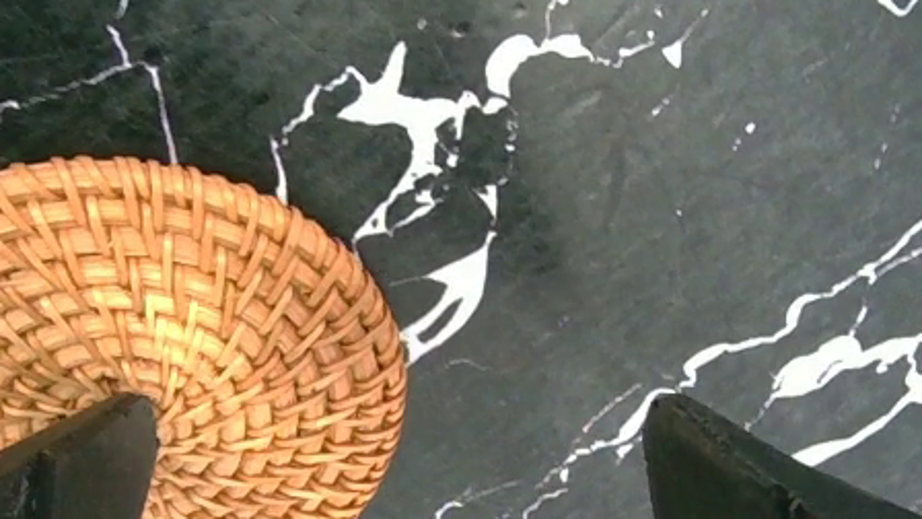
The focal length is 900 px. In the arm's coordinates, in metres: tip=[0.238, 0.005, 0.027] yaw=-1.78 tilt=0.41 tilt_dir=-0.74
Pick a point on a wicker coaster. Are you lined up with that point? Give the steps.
Wicker coaster: pixel (81, 279)
Where the gripper would land: (379, 372)
Offset right in the picture ≈ -0.047 m
Offset up in the picture ≈ 0.023 m
Picture right, in the arm's axes = (cos(yaw), sin(yaw)) = (cos(-1.78), sin(-1.78)) = (-0.208, -0.978)
Picture up, in the arm's axes = (-sin(yaw), cos(yaw)) = (0.978, -0.208)
Move = offset right · picture right + offset up · picture up = -0.047 · (-0.208, -0.978) + 0.023 · (0.978, -0.208) = (0.032, 0.041) m
New position = tip + move = (0.238, 0.005) + (0.032, 0.041) = (0.270, 0.046) m
Length of the move = √(0.032² + 0.041²) = 0.052 m
Lined up (within 0.02 m)? 0.052 ≥ 0.02, so no
